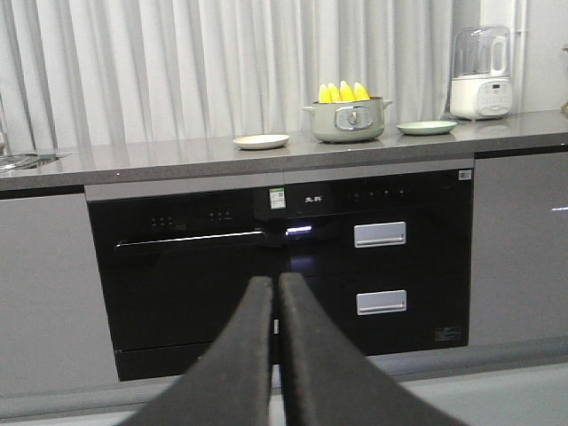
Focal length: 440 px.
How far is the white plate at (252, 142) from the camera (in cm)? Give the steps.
True size ≈ 18.8 cm
Endpoints: (233, 142), (286, 142)
Apparent size = 286 − 233 = 53 px
Depth = focal length × true size / apparent size = 440 × 18.8 / 53 = 156.1 cm
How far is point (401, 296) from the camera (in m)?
1.468
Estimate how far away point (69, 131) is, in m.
1.886
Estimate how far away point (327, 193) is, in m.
1.355
